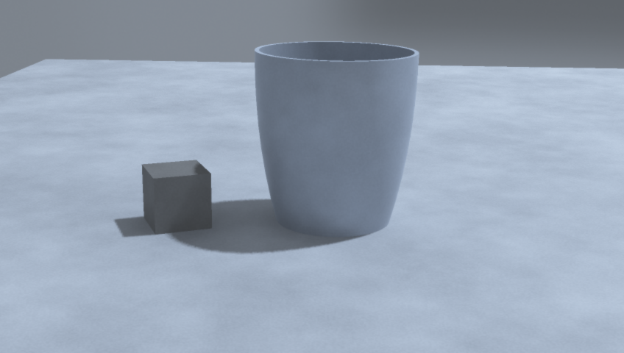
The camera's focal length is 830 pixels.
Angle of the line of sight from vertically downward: 75 degrees
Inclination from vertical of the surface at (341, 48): 1 degree
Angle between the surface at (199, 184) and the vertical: 0 degrees
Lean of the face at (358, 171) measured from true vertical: 9 degrees
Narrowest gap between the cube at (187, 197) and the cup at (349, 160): 2.4 centimeters
